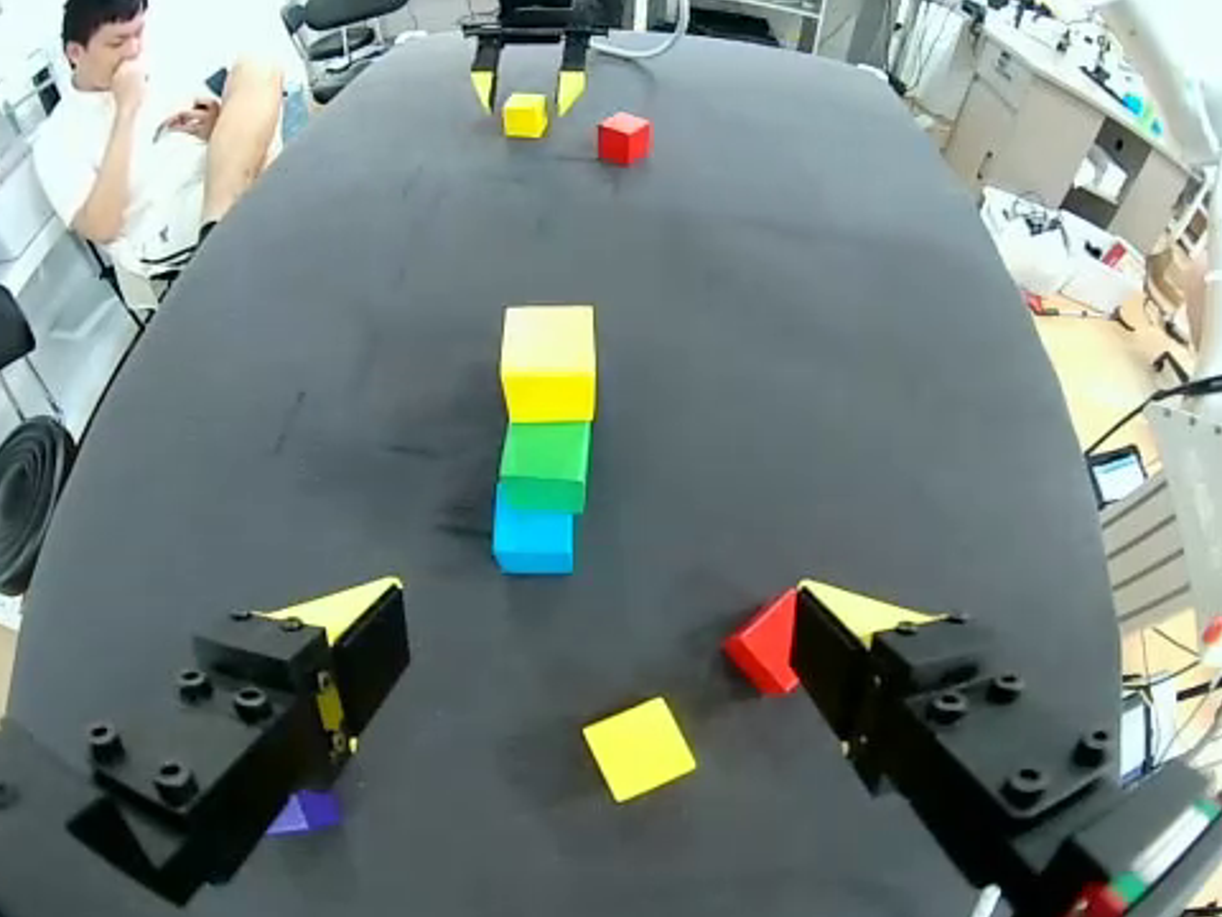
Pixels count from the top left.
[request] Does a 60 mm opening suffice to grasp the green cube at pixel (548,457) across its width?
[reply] yes
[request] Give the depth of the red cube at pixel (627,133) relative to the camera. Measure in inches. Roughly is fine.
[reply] 15
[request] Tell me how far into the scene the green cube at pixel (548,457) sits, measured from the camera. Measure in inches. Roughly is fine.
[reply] 7
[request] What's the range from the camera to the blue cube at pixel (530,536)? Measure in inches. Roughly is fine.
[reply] 8
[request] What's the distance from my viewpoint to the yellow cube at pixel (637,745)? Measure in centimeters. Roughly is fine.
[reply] 16
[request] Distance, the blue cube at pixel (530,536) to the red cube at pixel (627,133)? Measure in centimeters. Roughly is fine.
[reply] 31
